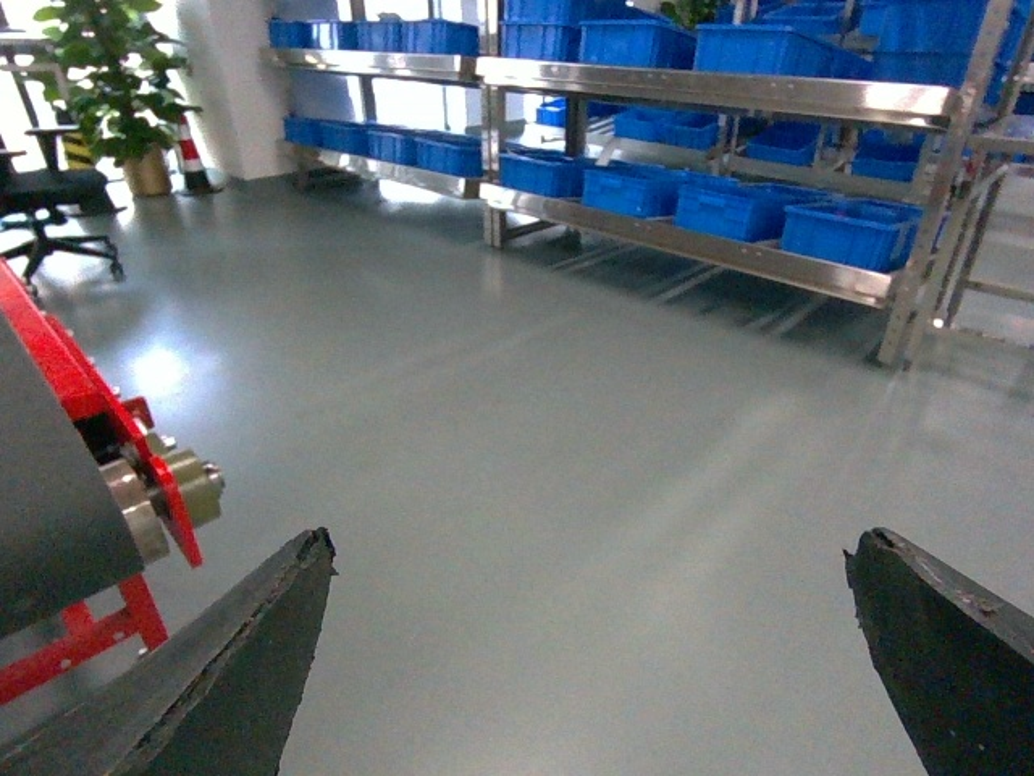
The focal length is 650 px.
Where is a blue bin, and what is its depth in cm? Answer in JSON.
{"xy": [860, 233], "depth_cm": 209.1}
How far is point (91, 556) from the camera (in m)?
0.456
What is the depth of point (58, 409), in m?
0.546
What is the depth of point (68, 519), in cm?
45.2
